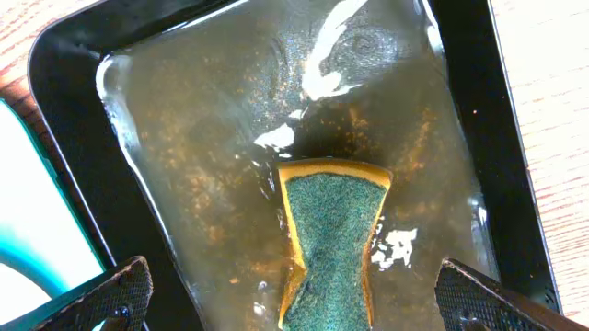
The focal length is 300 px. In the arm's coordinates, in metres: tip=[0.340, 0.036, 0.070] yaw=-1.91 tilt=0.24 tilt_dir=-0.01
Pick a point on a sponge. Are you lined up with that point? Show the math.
Sponge: at (332, 244)
Spot straight below the gripper: (300, 216)
Offset right in the image ≈ 0.017 m
Offset up in the image ≈ -0.014 m
Image right, in the arm's axes = (cos(yaw), sin(yaw)) = (cos(-1.91), sin(-1.91)) = (-0.333, -0.943)
Image up, in the arm's axes = (-sin(yaw), cos(yaw)) = (0.943, -0.333)
Move = offset right × image right + offset up × image up = 0.017 × (-0.333, -0.943) + (-0.014) × (0.943, -0.333) = (-0.019, -0.011) m
Goal = tip + move = (0.340, 0.036) + (-0.019, -0.011) = (0.321, 0.025) m
Length of the move = √((-0.019)² + (-0.011)²) = 0.022 m
Lined up (within 0.02 m)? 0.022 ≥ 0.02, so no
